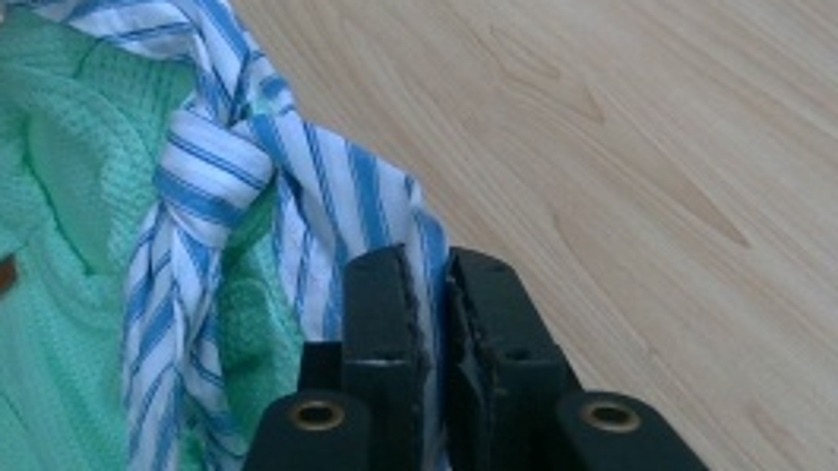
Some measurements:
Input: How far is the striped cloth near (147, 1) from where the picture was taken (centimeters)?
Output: approx. 11.2 cm
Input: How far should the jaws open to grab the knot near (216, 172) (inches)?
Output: approx. 0.6 in
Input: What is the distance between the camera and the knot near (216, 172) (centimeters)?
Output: approx. 10.0 cm
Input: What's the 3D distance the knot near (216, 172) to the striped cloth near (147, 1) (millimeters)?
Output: approx. 35 mm
